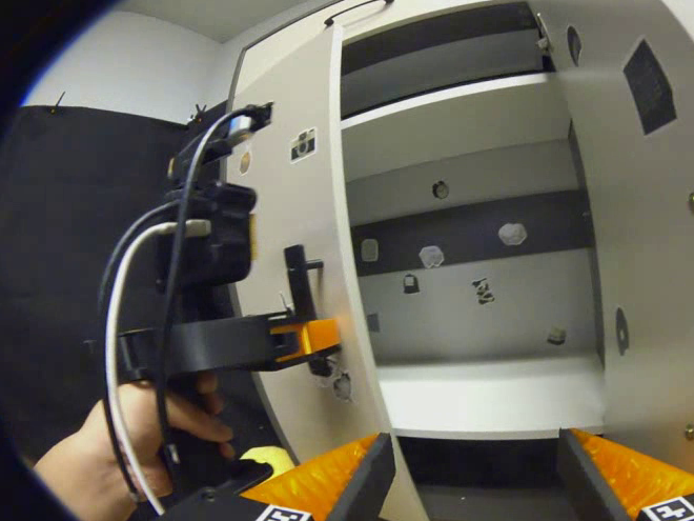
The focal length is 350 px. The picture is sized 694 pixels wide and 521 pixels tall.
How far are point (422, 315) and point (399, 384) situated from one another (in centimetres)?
17.7

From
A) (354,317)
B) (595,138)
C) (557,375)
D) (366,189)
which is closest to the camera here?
(595,138)

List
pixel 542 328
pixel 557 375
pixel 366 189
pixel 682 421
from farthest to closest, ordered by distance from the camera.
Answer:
pixel 366 189
pixel 542 328
pixel 557 375
pixel 682 421

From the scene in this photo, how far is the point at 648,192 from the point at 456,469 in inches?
24.03

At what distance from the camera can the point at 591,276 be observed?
47.3 centimetres

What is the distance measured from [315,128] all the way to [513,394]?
18.85 inches

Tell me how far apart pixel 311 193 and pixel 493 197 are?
37.2cm

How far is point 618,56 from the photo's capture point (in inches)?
3.47

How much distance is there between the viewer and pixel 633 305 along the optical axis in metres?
0.147

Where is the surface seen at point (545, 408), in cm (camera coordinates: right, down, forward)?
(24.1, 22.0, 33.5)

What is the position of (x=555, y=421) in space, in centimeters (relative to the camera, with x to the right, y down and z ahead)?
(23.2, 22.1, 29.7)

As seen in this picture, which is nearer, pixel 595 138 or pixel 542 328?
pixel 595 138

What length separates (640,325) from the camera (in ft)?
0.432

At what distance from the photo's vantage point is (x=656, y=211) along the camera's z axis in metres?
0.096

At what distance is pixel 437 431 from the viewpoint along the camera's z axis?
369mm

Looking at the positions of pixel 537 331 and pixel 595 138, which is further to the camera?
pixel 537 331

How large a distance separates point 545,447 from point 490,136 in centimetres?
65.3

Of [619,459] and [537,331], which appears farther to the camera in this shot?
[537,331]

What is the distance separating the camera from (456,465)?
19.42 inches

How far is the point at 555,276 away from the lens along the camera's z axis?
20.10 inches

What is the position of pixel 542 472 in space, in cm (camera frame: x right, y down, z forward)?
(29.3, 41.2, 38.8)

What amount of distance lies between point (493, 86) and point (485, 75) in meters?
0.304

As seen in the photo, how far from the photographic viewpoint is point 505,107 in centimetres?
37.5
